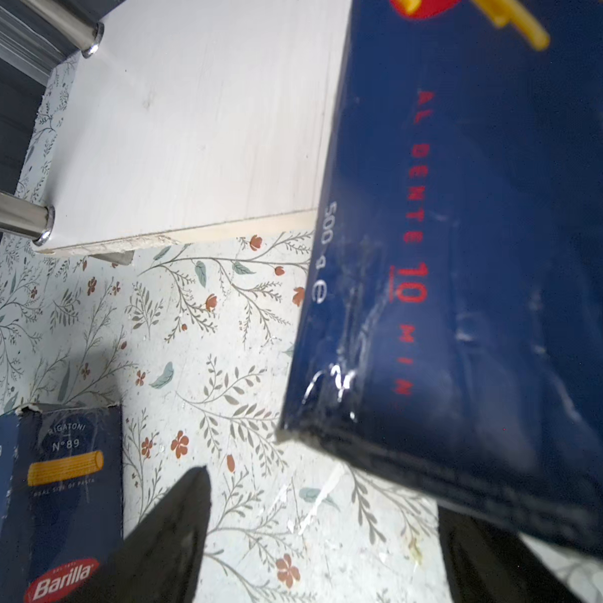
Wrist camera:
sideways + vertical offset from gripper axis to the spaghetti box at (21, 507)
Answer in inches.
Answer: 7.0 in to the left / 4.3 in down
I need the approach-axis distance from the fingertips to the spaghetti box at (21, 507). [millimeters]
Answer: 65 mm
